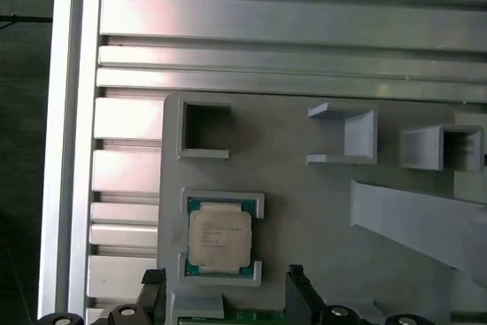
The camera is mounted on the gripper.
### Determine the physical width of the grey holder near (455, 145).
2.8 centimetres

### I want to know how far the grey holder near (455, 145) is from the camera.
23.4 centimetres

